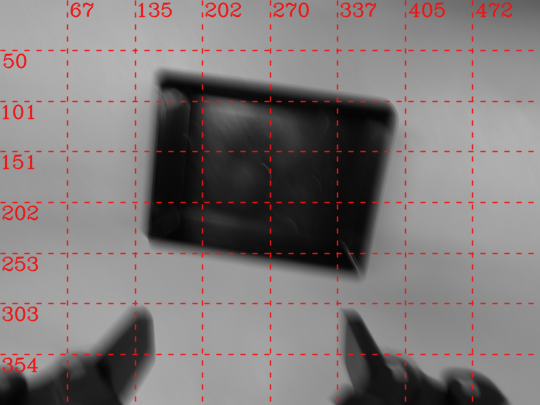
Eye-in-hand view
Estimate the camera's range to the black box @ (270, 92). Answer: It's 46.2 centimetres away.
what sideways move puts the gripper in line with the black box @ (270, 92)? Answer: That's 1.1 centimetres right.
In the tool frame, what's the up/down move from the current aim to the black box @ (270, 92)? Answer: Should be 18.2 centimetres up.
